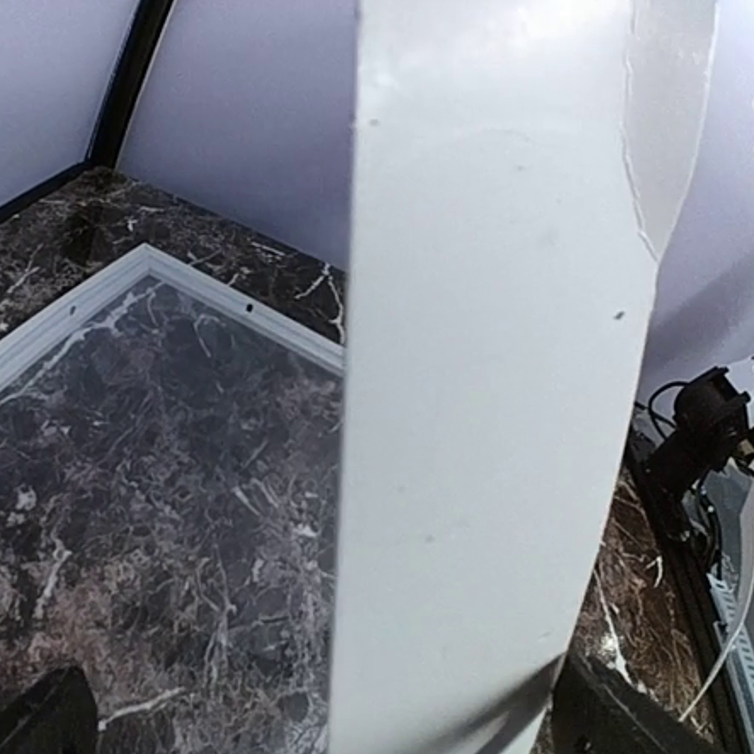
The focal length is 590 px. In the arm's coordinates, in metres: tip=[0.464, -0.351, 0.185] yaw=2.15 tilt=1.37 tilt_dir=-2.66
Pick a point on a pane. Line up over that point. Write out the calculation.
Pane: pixel (125, 523)
Going straight down, the gripper lands at: (326, 703)
Error right in the image ≈ -0.040 m
Error up in the image ≈ 0.154 m
Image right, in the arm's axes = (cos(yaw), sin(yaw)) = (cos(2.15), sin(2.15)) = (-0.547, 0.837)
Image up, in the arm's axes = (-sin(yaw), cos(yaw)) = (-0.837, -0.547)
Move = error right × image right + error up × image up = -0.040 × (-0.547, 0.837) + 0.154 × (-0.837, -0.547) = (-0.107, -0.118) m
New position = tip + move = (0.464, -0.351) + (-0.107, -0.118) = (0.357, -0.469) m
Distance to move = √((-0.107)² + (-0.118)²) = 0.159 m
Lined up already (within 0.02 m)? 0.159 ≥ 0.02, so no
